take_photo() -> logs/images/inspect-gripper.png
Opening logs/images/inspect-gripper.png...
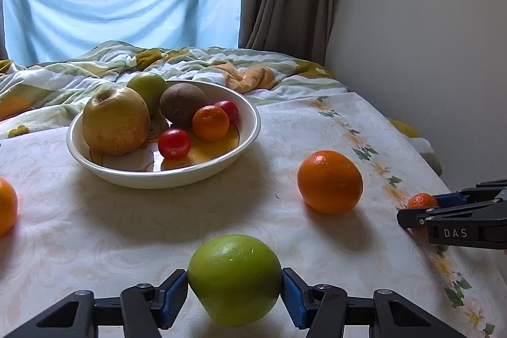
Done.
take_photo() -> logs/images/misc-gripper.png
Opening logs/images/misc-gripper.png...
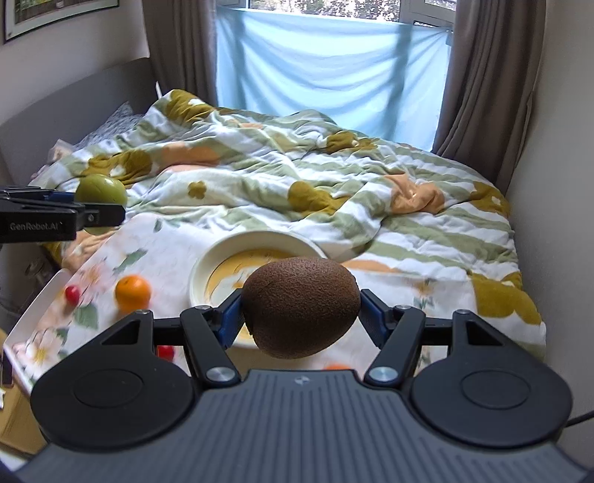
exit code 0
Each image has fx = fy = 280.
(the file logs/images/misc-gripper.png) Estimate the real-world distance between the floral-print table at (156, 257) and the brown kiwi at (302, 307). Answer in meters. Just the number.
0.401

